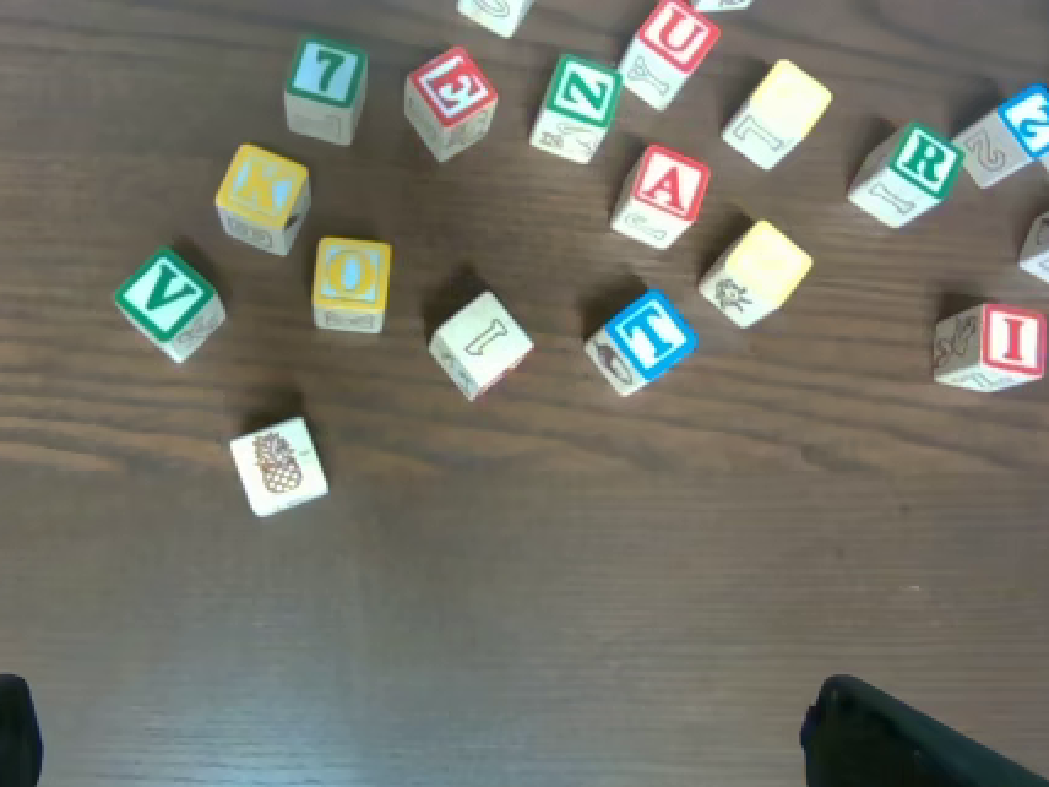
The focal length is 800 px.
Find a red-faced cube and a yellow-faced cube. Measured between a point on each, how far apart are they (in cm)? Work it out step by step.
Red-faced cube: at (449, 94), depth ≈ 34.2 cm
Yellow-faced cube: at (351, 258), depth ≈ 32.6 cm
Difference across the image ≈ 8.5 cm
Depth difference = 34.2 - 32.6 = 1.6 cm
Total distance = √(difference across the image² + depth difference²) = √(8.5² + 1.6²) = 8.6 cm
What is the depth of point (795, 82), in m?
0.359
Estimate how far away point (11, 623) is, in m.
0.320
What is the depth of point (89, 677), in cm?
32.0
